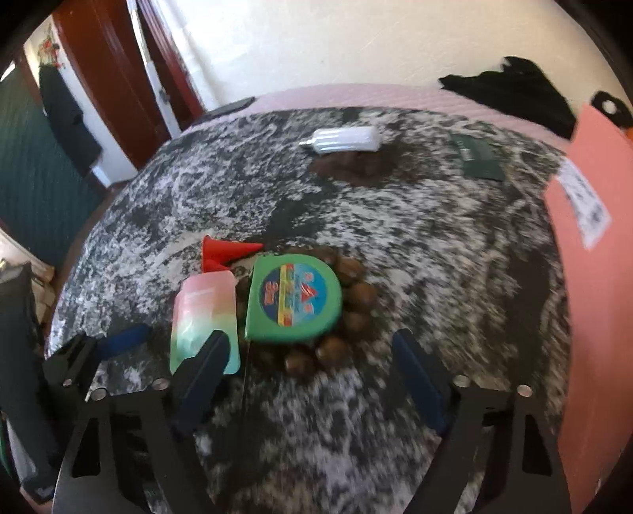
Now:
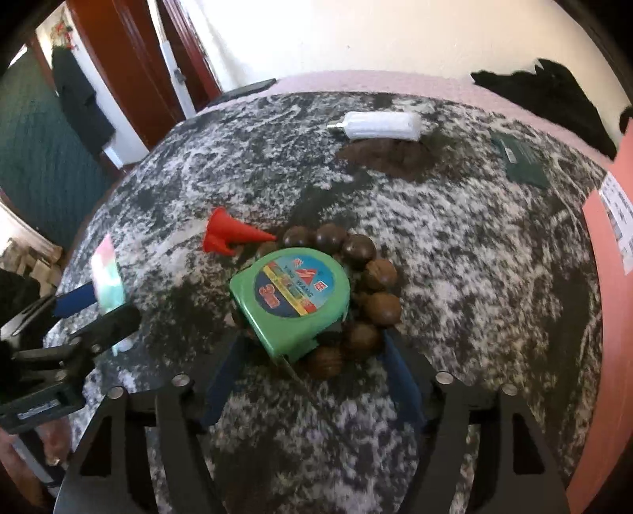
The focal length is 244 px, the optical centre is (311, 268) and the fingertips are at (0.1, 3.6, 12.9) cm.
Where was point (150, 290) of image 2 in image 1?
[149, 296]
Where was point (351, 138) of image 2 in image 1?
[319, 153]
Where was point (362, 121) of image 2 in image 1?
[328, 137]
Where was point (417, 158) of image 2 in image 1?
[377, 166]
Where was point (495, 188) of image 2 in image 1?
[450, 186]
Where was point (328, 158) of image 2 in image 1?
[300, 173]
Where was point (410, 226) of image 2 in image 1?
[368, 226]
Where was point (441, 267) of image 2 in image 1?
[395, 258]
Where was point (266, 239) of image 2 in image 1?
[256, 249]
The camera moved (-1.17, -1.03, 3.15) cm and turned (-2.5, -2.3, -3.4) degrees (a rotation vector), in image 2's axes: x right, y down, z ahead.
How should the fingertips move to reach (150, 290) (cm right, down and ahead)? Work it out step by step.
Match in image 1: (149, 296)
Lens distortion: too large to triangulate
Depth ~ 18.0 cm
Right of the camera ~ -14.2 cm
Down from the camera ~ 2.0 cm
Offset = (right, down, depth) - fingertips = (-14.2, 2.0, 18.0) - (0.1, 3.6, 12.9) = (-14.3, -1.6, 5.1) cm
Would closing now pinch that exact spot? no
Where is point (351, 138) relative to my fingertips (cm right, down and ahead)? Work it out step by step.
Match in image 1: (319, 153)
Lens distortion: too large to triangulate
Depth ~ 21.6 cm
Right of the camera ~ 4.0 cm
Down from the camera ~ -13.0 cm
Offset = (right, down, depth) - fingertips = (4.0, -13.0, 21.6) - (0.1, 3.6, 12.9) = (3.9, -16.6, 8.7) cm
Would closing now pinch that exact spot? no
